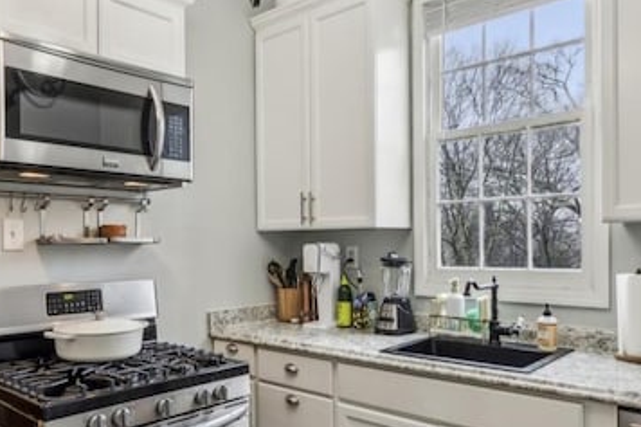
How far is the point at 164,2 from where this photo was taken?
2.38m

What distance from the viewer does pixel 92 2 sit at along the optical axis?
6.99 feet

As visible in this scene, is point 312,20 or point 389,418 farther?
point 312,20

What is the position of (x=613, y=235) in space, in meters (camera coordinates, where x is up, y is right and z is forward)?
(-0.09, 1.14, 2.37)

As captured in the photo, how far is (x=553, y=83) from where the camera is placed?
2.61 m

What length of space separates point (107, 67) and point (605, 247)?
2.05 metres

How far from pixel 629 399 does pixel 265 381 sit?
147cm

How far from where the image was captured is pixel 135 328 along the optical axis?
2.08 meters

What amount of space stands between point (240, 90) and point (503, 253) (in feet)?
5.18

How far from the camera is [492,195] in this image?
9.09ft

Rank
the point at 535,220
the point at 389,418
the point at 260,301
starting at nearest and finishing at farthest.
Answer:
the point at 389,418 → the point at 535,220 → the point at 260,301

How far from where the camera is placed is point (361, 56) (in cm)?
277

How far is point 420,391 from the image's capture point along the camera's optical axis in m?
2.13

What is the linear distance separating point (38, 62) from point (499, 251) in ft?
6.83

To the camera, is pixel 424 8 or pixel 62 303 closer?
pixel 62 303

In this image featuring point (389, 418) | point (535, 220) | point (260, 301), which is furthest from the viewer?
point (260, 301)

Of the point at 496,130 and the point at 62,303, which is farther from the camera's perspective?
the point at 496,130

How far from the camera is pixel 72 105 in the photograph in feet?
6.47

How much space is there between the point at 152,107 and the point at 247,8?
1.23 m

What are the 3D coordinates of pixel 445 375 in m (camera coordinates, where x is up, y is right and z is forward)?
(-0.58, 0.44, 2.06)

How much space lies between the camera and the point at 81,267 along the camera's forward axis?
2.37m

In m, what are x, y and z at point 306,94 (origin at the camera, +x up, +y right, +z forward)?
(0.60, -0.08, 2.97)

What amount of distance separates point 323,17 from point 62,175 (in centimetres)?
151
